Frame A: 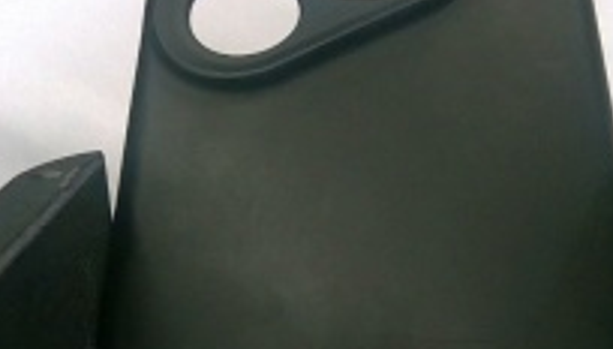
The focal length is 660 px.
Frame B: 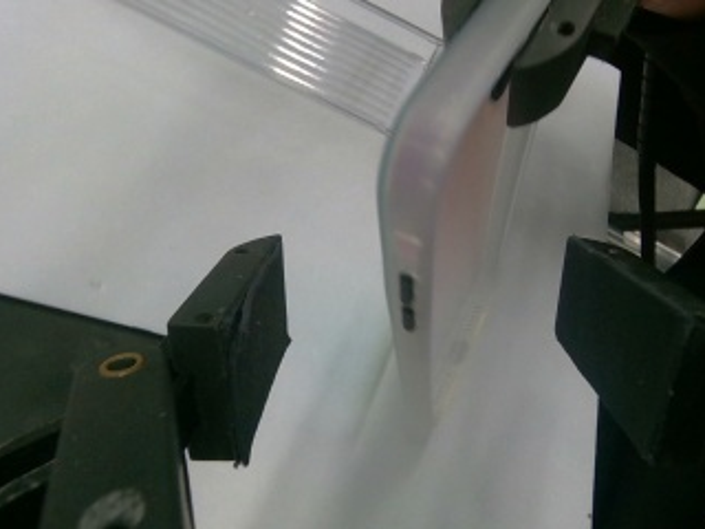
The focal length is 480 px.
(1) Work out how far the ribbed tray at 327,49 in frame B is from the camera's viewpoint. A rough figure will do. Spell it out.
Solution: Thirty-three centimetres
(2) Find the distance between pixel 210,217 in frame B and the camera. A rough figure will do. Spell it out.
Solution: Twenty-four centimetres
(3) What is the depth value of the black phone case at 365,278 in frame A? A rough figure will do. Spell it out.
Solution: Eight centimetres
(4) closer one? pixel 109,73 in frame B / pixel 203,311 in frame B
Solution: Pixel 203,311 in frame B
